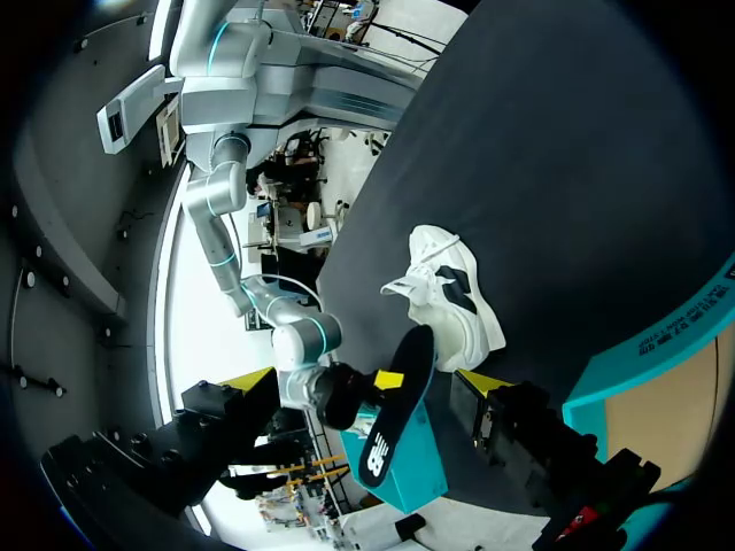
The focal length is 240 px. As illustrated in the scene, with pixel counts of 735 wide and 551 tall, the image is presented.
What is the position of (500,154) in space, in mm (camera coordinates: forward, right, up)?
(320, 226, 213)

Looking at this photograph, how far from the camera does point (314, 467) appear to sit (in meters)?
2.13

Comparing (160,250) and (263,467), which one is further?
(160,250)

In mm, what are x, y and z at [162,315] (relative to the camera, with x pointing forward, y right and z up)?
(2348, -2672, -444)

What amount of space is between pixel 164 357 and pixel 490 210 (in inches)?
149.36

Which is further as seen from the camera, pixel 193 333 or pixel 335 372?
pixel 193 333

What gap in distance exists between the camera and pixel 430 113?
1.455 ft

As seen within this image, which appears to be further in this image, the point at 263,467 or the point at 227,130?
the point at 263,467

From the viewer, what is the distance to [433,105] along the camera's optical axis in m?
0.43

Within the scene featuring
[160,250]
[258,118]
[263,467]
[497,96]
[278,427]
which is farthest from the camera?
[160,250]

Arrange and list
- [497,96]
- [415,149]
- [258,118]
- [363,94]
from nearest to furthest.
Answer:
[497,96]
[415,149]
[258,118]
[363,94]

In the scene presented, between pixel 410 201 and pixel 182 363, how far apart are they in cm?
352.7

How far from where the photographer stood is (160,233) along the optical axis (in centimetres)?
255.2

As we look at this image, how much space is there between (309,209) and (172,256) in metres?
2.54

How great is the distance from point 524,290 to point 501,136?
0.855 ft

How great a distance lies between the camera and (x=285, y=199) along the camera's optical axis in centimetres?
362.5

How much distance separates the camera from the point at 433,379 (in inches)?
20.21

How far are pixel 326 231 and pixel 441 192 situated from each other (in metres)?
2.96

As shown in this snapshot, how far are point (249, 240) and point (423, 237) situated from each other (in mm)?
3788

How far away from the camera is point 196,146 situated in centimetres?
58.1

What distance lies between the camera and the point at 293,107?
57.4 centimetres

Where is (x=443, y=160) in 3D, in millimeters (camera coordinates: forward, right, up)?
(436, 161, 249)

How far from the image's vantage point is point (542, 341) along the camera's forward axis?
0.28 m
